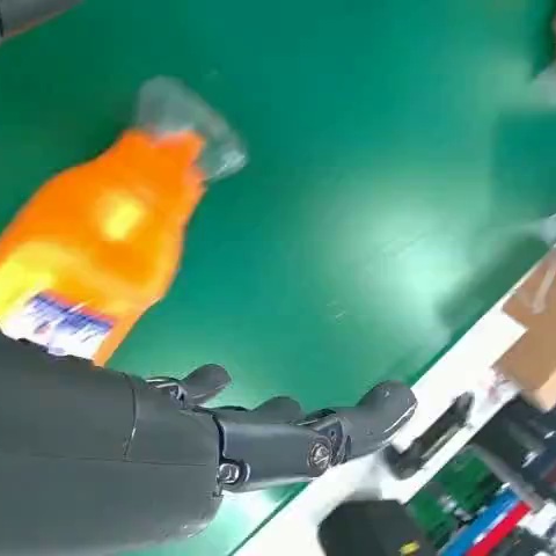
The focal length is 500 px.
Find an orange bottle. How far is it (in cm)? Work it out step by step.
Position in the image: (75, 269)
Edge pixels: (57, 175), (173, 276)
Apparent size = sqrt((173 - 57)**2 + (276 - 175)**2) = 154 px
Real size ~ 7.0 cm
Depth = focal length * real size / apparent size = 500 * 7.0 / 154 = 22.7 cm
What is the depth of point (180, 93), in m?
0.257
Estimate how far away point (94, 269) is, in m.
0.223
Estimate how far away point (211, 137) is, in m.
0.258
